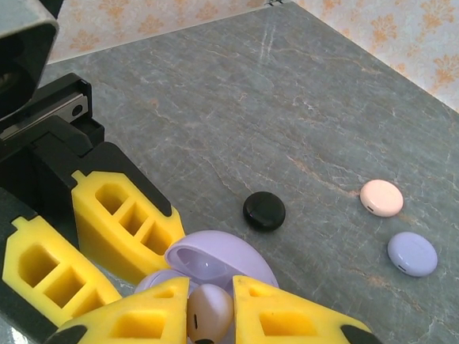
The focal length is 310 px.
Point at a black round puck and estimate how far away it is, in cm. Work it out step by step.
Location: (264, 209)
Endpoints: (243, 211), (285, 211)
Apparent span = 285 − 243 = 42 px
Actual span ≈ 4.8 cm
Distance from the camera = focal length × actual span ÷ apparent span = 310 × 4.8 ÷ 42 = 35.4 cm
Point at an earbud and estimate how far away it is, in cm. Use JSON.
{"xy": [210, 304], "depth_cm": 8.4}
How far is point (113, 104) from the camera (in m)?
0.471
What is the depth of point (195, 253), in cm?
10.9
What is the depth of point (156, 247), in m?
0.125
